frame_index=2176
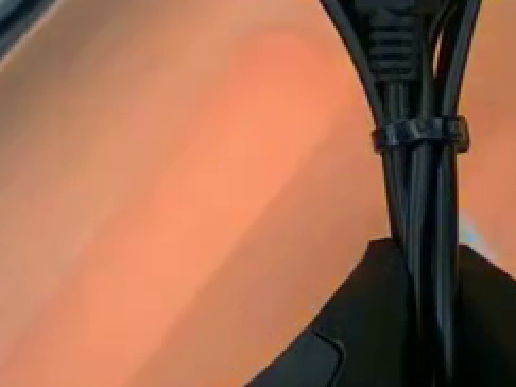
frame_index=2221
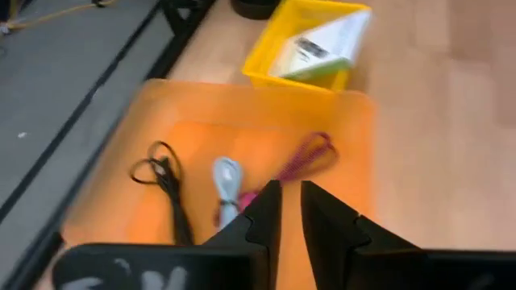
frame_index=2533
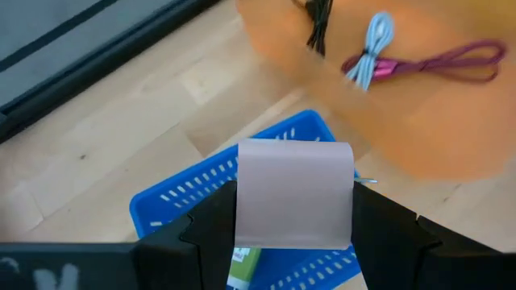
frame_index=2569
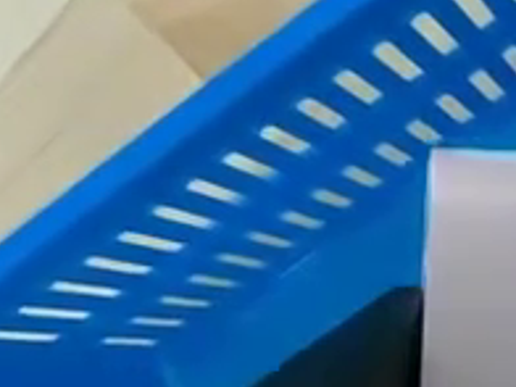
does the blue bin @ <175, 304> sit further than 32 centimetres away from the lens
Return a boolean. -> False
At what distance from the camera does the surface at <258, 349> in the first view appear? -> ~19.3 centimetres
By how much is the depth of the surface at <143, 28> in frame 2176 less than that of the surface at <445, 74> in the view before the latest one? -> 4.9 centimetres
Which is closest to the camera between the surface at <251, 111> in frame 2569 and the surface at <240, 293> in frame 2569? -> The surface at <251, 111> in frame 2569
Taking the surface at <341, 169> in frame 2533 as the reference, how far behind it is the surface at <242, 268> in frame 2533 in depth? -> ~7.9 centimetres
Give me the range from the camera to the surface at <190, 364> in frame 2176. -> ~19.3 centimetres
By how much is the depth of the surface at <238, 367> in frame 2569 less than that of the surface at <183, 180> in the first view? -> 5.4 centimetres
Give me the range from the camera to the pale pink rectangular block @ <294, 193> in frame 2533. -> ~9.3 centimetres
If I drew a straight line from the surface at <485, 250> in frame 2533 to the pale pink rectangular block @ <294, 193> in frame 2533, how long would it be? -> ~5.2 centimetres
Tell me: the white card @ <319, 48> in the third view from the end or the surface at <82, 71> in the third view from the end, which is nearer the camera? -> The white card @ <319, 48> in the third view from the end
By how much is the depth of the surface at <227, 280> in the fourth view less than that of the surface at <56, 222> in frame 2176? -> 4.3 centimetres
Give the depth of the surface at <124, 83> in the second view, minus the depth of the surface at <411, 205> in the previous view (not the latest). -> 149.8 centimetres
